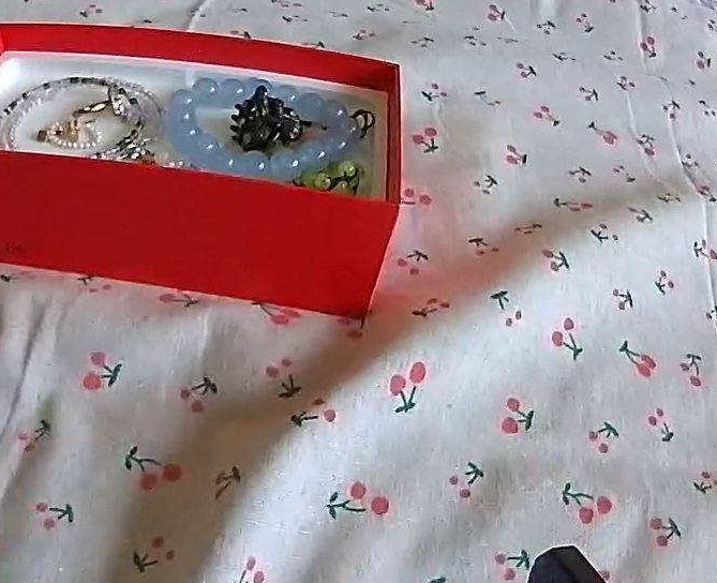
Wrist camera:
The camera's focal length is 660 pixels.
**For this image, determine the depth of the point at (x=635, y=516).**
20.7 centimetres

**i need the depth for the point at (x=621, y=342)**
25.9 centimetres

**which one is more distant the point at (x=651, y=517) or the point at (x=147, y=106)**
The point at (x=147, y=106)

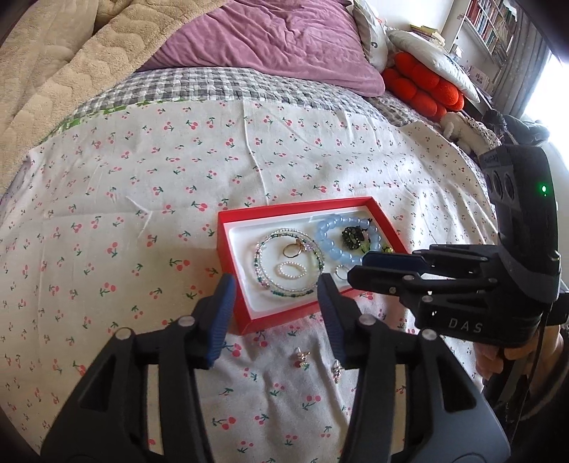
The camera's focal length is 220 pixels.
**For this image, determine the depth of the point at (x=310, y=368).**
16.7 centimetres

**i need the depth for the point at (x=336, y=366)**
17.3 centimetres

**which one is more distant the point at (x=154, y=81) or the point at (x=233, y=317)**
The point at (x=154, y=81)

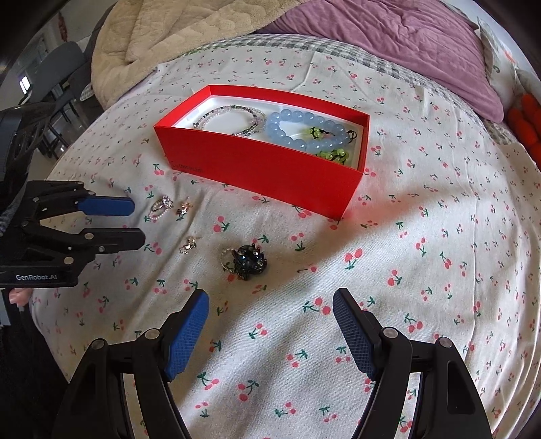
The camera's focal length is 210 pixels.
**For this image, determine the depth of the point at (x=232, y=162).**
15.5 centimetres

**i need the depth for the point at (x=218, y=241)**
16.2 centimetres

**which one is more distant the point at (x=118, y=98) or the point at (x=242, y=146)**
The point at (x=118, y=98)

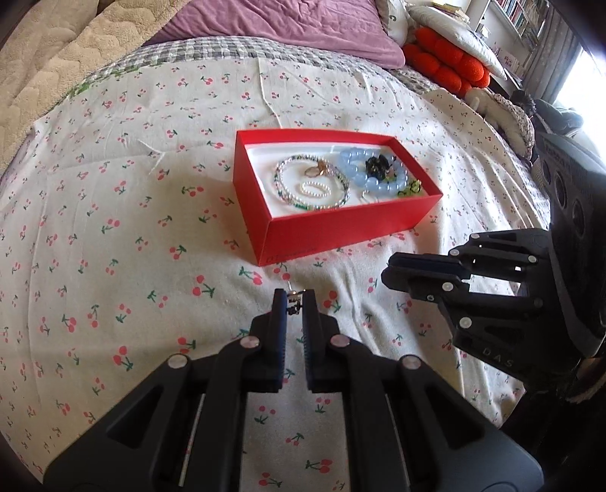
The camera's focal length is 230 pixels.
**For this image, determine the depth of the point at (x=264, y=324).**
9.2 centimetres

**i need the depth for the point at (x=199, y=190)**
18.1 centimetres

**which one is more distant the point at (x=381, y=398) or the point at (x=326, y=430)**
The point at (x=326, y=430)

